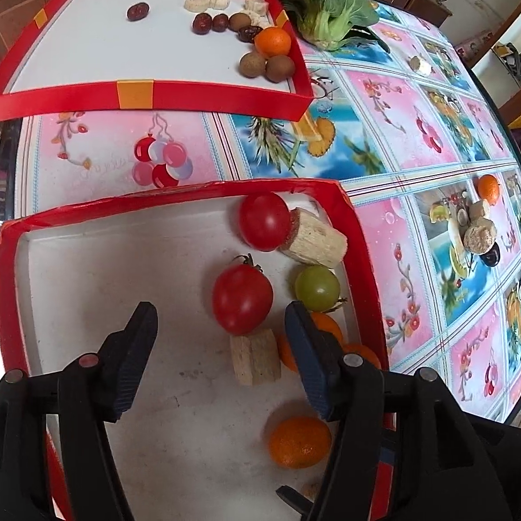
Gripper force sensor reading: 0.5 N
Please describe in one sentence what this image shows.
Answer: A black two-fingered gripper is positioned over a red-rimmed white tray holding tomatoes, small orange fruits and pale chunks, on a table with a colorful patterned covering.
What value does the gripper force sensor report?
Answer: The gripper force sensor reports 0.5 N.
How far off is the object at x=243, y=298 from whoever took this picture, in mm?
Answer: 127 mm.
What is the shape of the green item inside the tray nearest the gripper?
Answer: The green item is round.
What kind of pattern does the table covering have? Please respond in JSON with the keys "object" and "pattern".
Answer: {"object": "table covering", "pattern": "pink and blue panels with printed fruit and plant pictures"}
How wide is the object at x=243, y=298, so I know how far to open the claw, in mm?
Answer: 32 mm.
